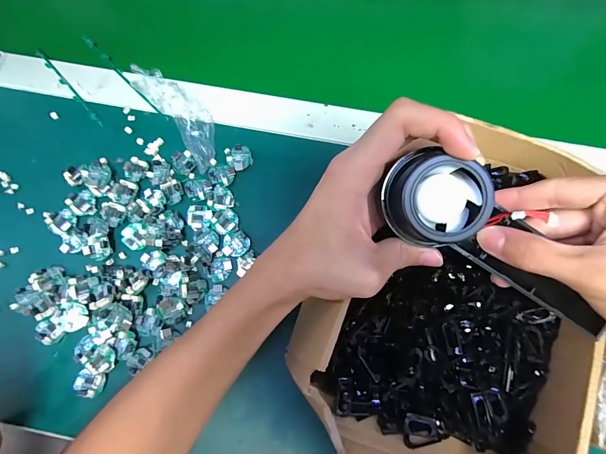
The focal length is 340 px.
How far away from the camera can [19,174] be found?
334 millimetres

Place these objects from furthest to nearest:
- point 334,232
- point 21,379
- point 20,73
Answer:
point 20,73, point 21,379, point 334,232

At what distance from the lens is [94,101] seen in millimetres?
350

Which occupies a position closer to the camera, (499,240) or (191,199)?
(499,240)

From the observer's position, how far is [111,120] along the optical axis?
345 mm

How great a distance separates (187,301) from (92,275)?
0.091 meters

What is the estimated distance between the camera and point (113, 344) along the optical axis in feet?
0.917

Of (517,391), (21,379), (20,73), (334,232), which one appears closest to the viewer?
(334,232)

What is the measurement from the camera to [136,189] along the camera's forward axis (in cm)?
31.7

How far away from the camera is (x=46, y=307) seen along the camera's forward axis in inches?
11.30

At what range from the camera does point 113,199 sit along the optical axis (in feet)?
1.040

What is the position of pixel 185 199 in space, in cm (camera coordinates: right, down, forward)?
(-11.0, -2.6, 31.5)

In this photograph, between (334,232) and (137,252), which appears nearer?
(334,232)

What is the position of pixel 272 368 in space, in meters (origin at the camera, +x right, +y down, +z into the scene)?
(-0.026, 0.119, 0.282)

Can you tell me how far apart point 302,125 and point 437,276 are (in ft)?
0.626

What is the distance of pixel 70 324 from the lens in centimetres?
28.6

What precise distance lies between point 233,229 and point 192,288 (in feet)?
0.203

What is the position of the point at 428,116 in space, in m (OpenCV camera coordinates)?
(0.060, -0.053, 0.161)

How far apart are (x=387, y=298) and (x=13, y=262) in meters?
0.339

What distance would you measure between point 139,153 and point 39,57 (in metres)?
0.172

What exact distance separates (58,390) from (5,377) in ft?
0.165

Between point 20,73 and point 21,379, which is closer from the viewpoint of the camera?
point 21,379

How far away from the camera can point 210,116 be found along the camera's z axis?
341 mm
